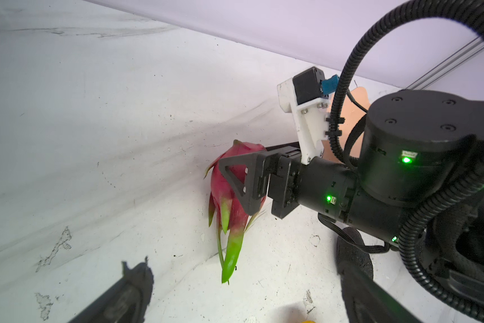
Question: How far into the scene is the dragon fruit, counting from the camera in cm? A rough figure will do. Number only.
Answer: 24

Question: Lateral shift needed to align the end effector with the dragon fruit in cm? A rough figure will do. Number only. Positive means right.
Answer: -3

